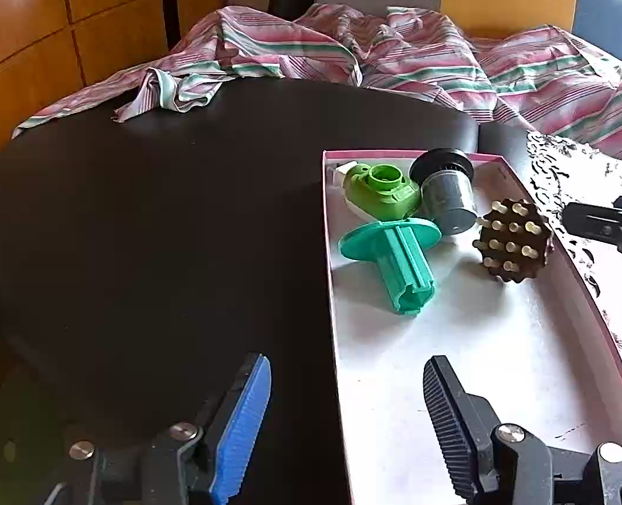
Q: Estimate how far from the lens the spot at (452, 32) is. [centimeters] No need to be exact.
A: 66 cm
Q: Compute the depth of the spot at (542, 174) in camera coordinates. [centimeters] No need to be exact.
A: 37 cm
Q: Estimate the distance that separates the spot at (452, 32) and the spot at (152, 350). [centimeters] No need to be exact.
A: 83 cm
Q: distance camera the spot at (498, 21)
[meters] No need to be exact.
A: 0.73 m
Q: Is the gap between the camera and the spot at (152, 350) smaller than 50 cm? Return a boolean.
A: true
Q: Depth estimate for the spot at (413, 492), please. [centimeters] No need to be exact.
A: 16 cm
